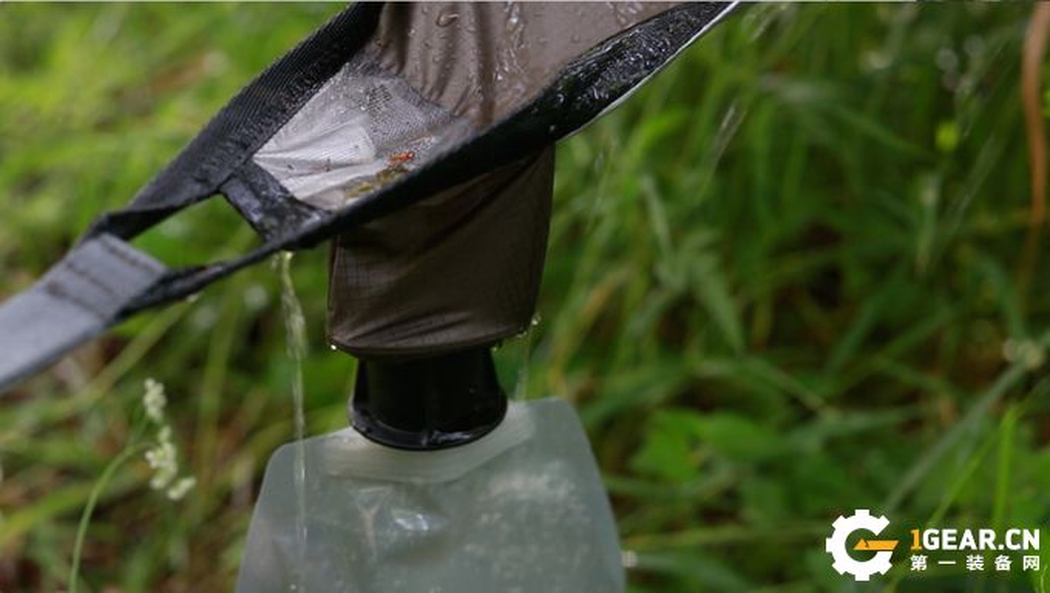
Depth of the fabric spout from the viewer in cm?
35.8 cm.
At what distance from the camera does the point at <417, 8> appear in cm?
40.3 cm.
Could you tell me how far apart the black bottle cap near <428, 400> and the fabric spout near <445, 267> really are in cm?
4.8 cm.
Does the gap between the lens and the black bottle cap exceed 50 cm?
No.
